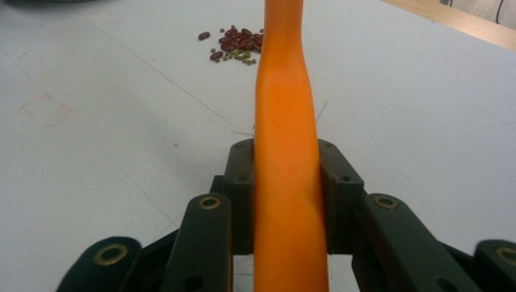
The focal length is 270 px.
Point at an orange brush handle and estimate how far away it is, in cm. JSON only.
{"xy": [291, 264], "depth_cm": 7.5}
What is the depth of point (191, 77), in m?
0.27
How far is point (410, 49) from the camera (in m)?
0.31
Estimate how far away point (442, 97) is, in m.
0.27
